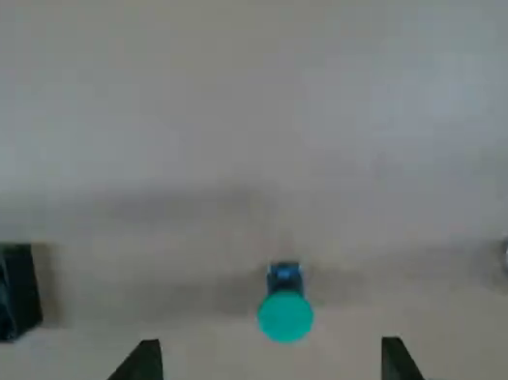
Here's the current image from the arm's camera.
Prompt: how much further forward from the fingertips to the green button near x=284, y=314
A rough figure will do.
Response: 10 cm

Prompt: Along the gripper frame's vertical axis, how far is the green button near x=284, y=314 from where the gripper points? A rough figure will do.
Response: 3 cm down

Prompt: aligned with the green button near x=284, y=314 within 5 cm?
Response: Yep

